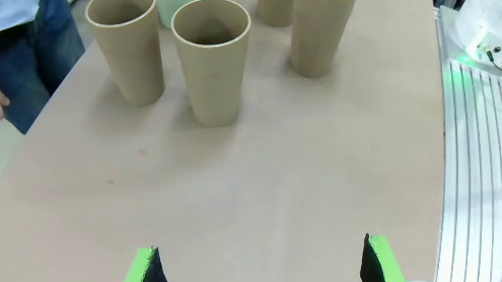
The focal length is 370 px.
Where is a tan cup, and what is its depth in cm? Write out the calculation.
Position in the image: (124, 49)
Edges: (105, 56), (158, 35)
Size in pixels = sqrt((158 - 105)^2 + (56 - 35)^2) = 57 px
True size ≈ 7.1 cm
Depth = focal length * true size / size in pixels = 370 * 7.1 / 57 = 46.1 cm
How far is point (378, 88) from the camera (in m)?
0.544
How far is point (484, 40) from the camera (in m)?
0.737
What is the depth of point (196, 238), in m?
0.420
